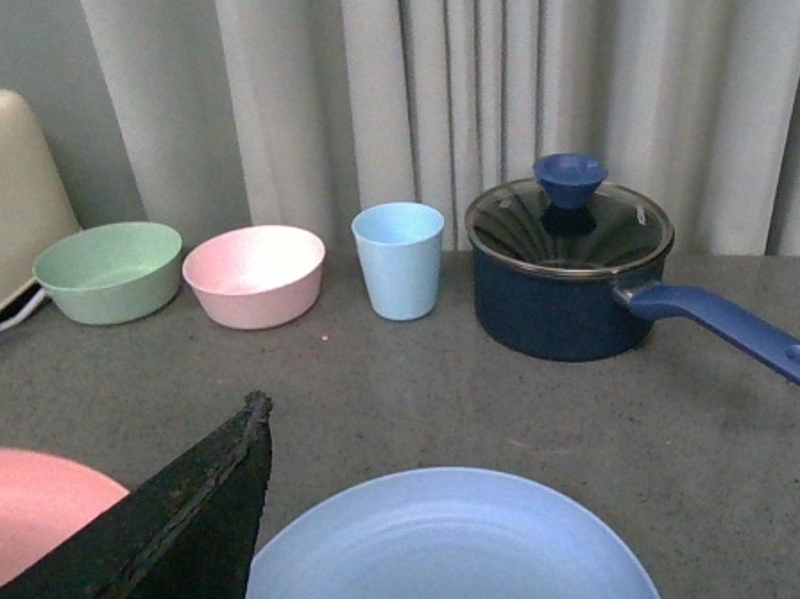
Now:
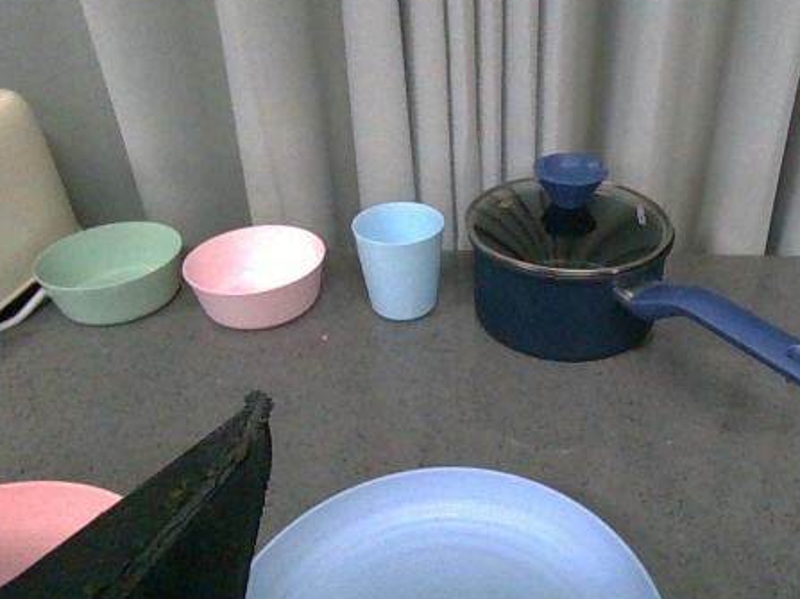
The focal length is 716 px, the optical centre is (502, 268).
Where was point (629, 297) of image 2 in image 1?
[628, 297]
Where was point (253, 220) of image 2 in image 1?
[253, 221]
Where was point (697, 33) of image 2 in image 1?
[696, 33]
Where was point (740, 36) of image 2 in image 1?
[739, 37]
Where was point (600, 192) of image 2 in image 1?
[600, 192]
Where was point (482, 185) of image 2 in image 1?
[482, 185]
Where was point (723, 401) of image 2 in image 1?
[723, 401]
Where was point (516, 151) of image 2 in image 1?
[516, 151]
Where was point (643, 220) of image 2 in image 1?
[643, 221]
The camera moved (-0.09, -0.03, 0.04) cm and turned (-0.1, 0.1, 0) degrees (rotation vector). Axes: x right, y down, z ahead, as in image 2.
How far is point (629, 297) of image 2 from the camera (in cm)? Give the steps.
In image 1: (628, 297)
Lens distortion: small
Corrected for the turn = (628, 297) rotated by (0.1, -0.1, 0) degrees = (627, 296)
Parallax in x = 627 - 629 = -2 px, too small to triangulate
Estimated depth ≈ 51.7 cm
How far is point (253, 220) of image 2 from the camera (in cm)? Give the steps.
In image 1: (253, 221)
Lens distortion: small
Corrected for the turn = (253, 221) rotated by (0.1, -0.1, 0) degrees = (252, 220)
Parallax in x = 252 - 253 = -1 px, too small to triangulate
Estimated depth ≈ 70.3 cm
